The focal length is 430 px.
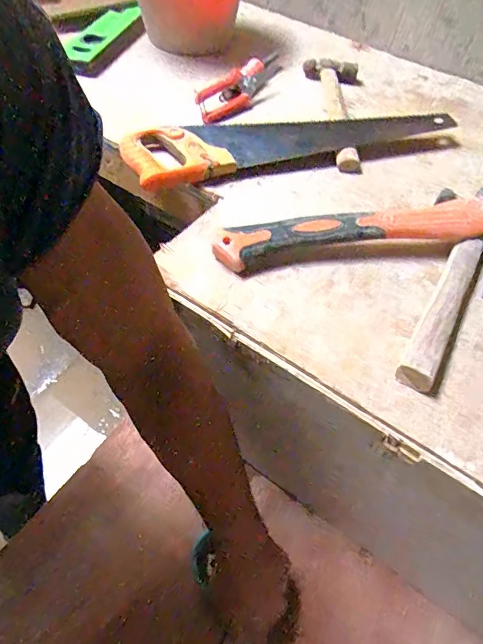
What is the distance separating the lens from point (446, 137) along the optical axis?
2.226ft

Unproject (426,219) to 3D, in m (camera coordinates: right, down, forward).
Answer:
(0.214, -0.119, 0.497)

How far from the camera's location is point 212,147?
0.585 meters

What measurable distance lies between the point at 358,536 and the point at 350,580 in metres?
0.052

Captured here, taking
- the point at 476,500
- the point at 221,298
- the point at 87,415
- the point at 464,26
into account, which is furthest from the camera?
the point at 87,415

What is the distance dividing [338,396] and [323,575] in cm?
29.8

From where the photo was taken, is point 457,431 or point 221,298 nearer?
point 457,431

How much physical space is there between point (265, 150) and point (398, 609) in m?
0.620

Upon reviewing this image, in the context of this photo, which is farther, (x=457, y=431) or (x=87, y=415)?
(x=87, y=415)

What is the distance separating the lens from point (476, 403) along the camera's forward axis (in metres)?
0.405

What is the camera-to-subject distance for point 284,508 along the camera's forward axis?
1.899 feet

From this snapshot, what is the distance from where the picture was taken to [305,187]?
23.38 inches

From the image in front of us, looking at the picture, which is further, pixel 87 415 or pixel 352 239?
pixel 87 415

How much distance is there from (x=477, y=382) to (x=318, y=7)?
93.8 centimetres

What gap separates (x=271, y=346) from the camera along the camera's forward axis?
0.426 m

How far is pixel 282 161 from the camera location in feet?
1.990

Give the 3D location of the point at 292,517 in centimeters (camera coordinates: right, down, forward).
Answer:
(6.8, 26.2, 57.6)

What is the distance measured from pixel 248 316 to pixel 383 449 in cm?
18.1

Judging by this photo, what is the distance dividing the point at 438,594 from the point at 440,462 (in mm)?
267

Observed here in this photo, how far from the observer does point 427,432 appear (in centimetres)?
38.0

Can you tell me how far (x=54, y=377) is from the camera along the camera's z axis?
54.68 inches

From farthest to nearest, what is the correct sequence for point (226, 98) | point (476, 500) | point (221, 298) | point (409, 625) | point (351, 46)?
1. point (351, 46)
2. point (226, 98)
3. point (409, 625)
4. point (221, 298)
5. point (476, 500)

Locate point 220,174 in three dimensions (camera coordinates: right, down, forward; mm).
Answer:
(-28, -198, 575)
